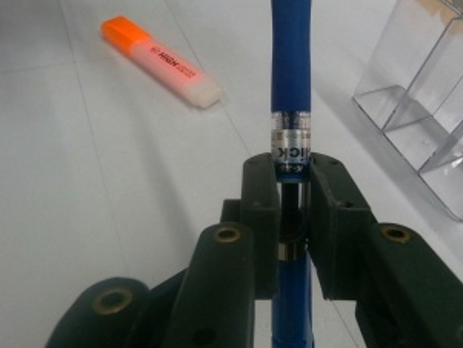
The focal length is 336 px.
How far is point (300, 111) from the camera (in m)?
0.096
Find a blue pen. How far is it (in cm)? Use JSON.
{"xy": [290, 54], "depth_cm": 9.5}
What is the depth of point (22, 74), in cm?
24.0
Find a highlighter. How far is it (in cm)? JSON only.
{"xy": [163, 60], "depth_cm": 25.1}
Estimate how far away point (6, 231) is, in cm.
17.3
